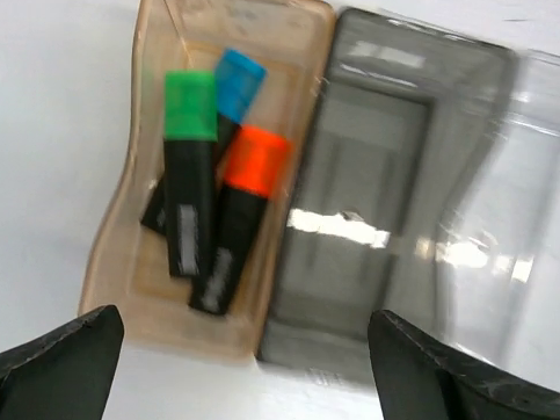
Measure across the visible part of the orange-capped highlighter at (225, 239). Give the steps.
Real size: about 9.8 cm
Edge pixels: (198, 310), (267, 131)
Size in pixels = sqrt((267 - 198)^2 + (310 - 131)^2) = 192 px
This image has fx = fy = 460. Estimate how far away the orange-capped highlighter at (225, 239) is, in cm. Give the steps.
Depth = focal length * real size / size in pixels = 460 * 9.8 / 192 = 23.5 cm
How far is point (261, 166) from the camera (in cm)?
22.8
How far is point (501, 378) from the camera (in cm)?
8.7
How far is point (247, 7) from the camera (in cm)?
19.7
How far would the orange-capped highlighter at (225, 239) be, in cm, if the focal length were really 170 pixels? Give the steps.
Depth = focal length * real size / size in pixels = 170 * 9.8 / 192 = 8.7 cm
